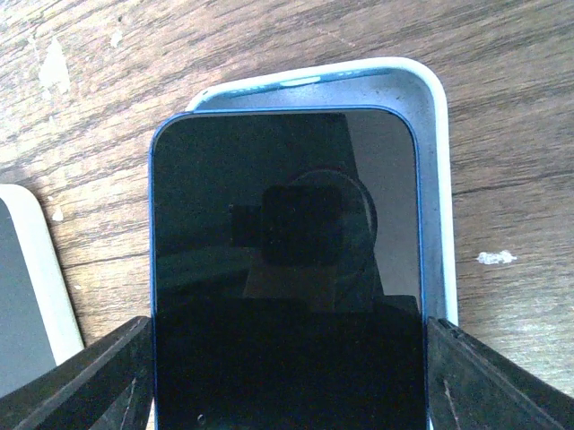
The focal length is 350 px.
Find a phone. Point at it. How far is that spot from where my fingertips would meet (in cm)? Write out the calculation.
Where the fingertips would meet: pixel (291, 341), depth ≈ 9.5 cm
Phone: pixel (288, 295), depth ≈ 9.1 cm
Ahead = object depth - fingertip depth = 9.1 - 9.5 = -0.4 cm
Right of the fingertips ≈ -0.1 cm
Down from the fingertips ≈ -1.4 cm
Total distance = √(ahead² + right² + down²) = √((-0.4)² + (-0.1)² + (-1.4)²) = 1.5 cm
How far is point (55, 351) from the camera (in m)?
0.134
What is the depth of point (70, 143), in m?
0.136
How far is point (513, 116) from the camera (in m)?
0.092
